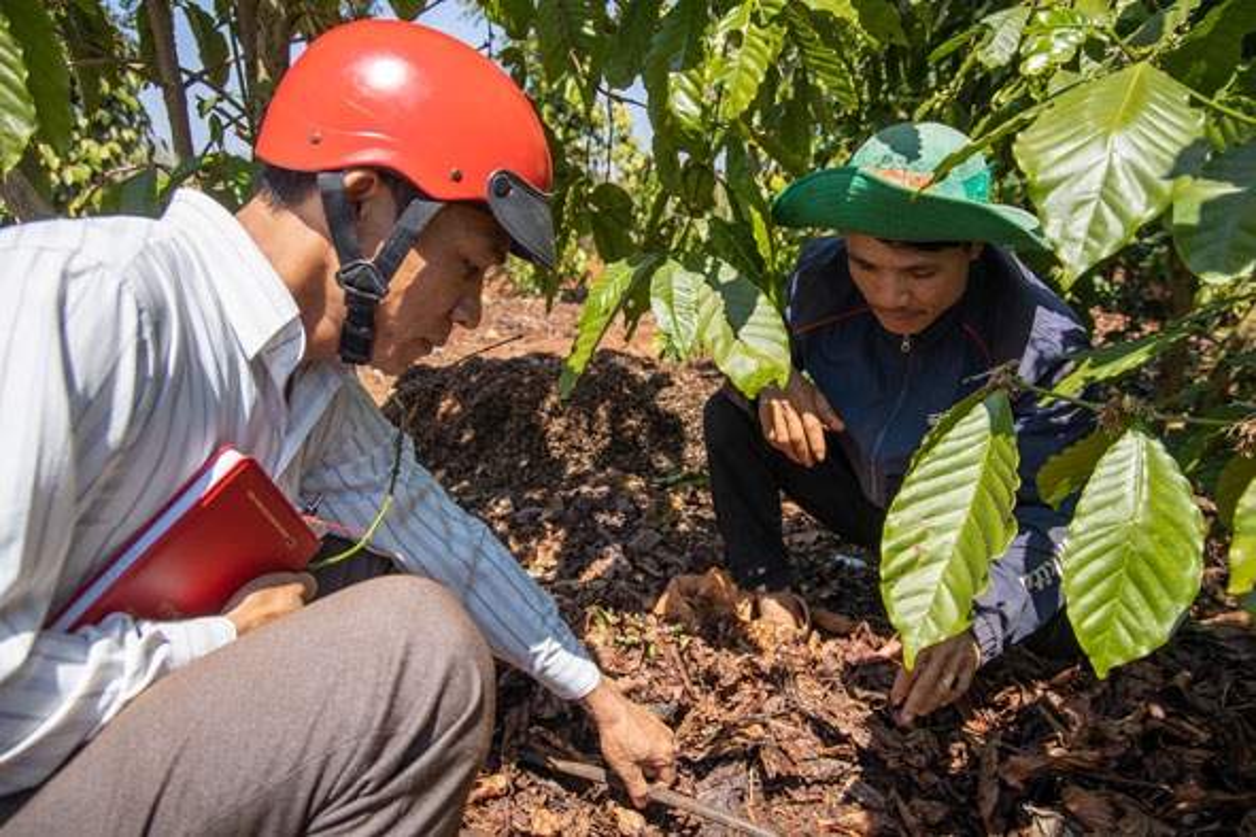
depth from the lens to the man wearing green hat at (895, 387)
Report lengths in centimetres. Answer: Roughly 170 centimetres from the viewpoint.
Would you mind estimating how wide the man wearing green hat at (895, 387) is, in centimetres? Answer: Around 48 centimetres, I'd say.
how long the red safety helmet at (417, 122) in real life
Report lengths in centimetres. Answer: Approximately 28 centimetres.
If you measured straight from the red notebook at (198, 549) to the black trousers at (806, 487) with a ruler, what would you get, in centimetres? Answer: 91 centimetres or so.
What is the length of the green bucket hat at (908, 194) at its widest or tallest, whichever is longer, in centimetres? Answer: Estimated 30 centimetres.
